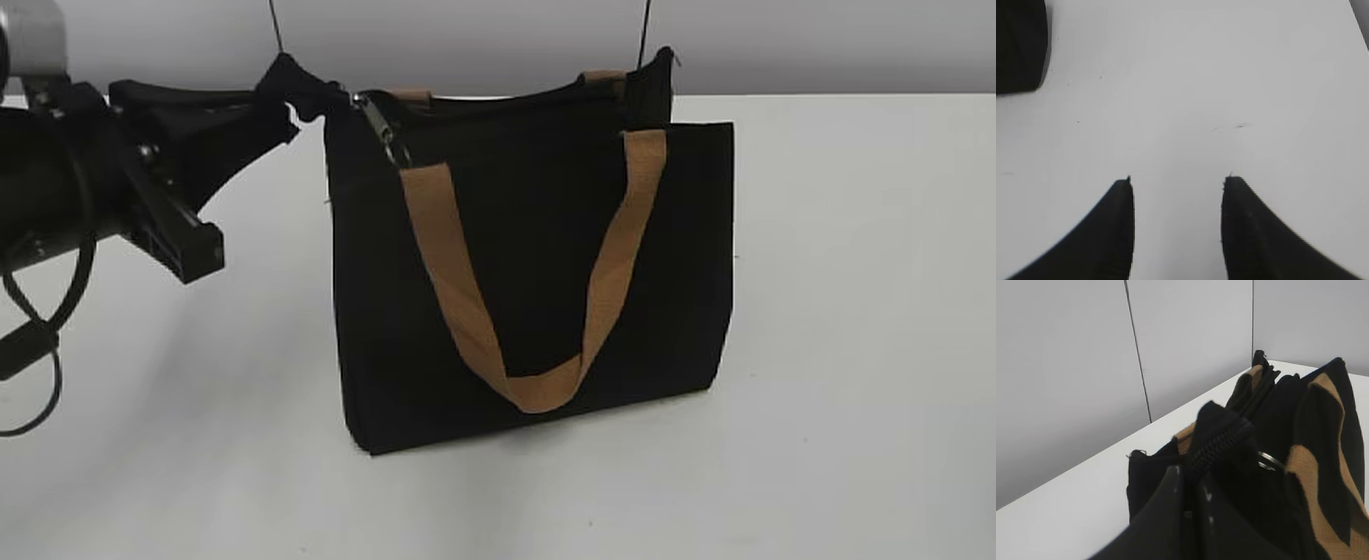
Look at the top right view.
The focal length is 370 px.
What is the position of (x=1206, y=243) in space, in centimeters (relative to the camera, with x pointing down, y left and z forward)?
(9.0, -2.1, 32.2)

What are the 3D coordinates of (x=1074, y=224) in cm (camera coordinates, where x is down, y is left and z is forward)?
(7.4, 9.6, 32.9)

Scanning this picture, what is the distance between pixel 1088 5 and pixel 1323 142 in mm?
333

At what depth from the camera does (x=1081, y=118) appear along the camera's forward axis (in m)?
0.387

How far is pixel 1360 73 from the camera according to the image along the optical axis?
426 mm

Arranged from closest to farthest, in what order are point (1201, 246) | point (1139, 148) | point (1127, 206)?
1. point (1127, 206)
2. point (1201, 246)
3. point (1139, 148)

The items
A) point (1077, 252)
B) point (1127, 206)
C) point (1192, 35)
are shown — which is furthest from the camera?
point (1192, 35)

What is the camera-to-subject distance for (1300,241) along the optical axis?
8.4 centimetres

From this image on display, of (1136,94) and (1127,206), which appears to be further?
(1136,94)

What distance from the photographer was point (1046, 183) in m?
0.349

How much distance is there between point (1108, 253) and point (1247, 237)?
1.31 inches

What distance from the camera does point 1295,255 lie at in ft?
0.255

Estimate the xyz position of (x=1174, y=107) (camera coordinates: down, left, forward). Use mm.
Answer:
(-35, 9, 396)

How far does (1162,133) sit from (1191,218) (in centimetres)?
9.4

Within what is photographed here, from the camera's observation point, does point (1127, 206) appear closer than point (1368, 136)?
Yes

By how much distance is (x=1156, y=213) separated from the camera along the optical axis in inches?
13.21

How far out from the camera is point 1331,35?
1.499ft

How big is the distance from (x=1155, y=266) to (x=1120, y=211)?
9.24 inches

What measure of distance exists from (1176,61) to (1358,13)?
0.969 ft

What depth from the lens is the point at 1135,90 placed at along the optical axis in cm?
40.7

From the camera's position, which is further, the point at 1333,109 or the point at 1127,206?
the point at 1333,109

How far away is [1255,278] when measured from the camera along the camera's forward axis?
8.3cm

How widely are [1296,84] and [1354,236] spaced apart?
0.570ft
